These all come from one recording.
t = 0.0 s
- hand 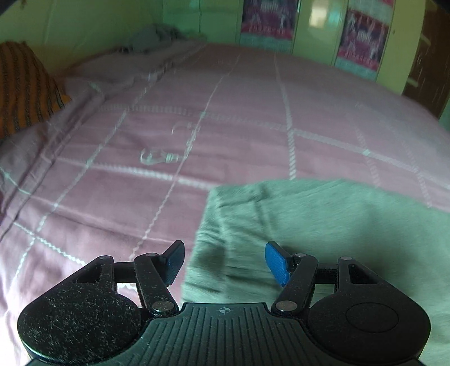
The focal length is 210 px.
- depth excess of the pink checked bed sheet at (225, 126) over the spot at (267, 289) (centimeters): 16.8
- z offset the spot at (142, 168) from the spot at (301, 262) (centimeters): 17.6
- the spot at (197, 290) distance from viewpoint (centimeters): 16.7
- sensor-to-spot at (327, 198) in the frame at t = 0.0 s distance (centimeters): 23.1
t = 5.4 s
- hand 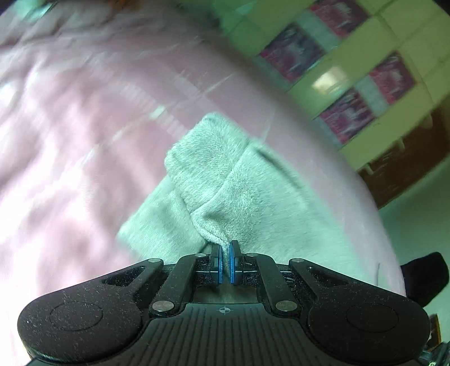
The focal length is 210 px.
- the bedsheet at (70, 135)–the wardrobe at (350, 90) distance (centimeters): 199.4
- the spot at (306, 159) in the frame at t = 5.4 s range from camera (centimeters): 50.2
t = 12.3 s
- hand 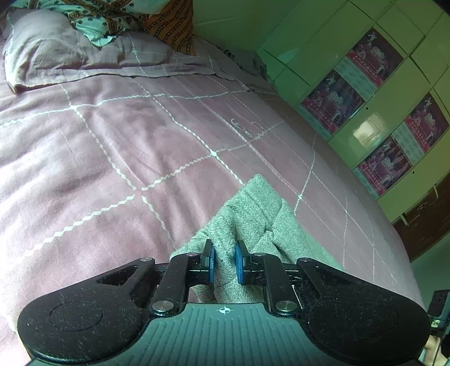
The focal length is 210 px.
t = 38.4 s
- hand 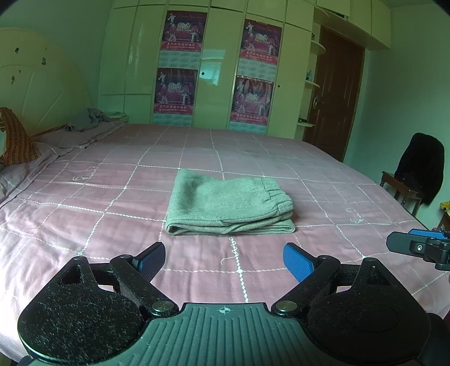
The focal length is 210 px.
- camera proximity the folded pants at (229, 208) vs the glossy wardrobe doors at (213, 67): folded pants
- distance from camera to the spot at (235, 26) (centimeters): 155.6
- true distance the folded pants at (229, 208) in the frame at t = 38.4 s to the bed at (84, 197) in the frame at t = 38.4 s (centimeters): 41.4
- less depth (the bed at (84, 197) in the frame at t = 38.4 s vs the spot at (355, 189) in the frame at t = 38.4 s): bed at (84, 197) in the frame at t = 38.4 s
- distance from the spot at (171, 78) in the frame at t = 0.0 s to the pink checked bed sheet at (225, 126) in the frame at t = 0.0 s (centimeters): 25.0
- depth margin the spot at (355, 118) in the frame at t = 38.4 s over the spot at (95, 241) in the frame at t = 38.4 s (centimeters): 223.0
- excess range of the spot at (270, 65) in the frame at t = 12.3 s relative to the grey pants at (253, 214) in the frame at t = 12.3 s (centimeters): 137.0
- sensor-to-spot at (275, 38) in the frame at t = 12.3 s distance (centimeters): 141.5
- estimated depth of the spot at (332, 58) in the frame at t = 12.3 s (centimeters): 132.0
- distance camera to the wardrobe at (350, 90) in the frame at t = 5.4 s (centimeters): 143.4
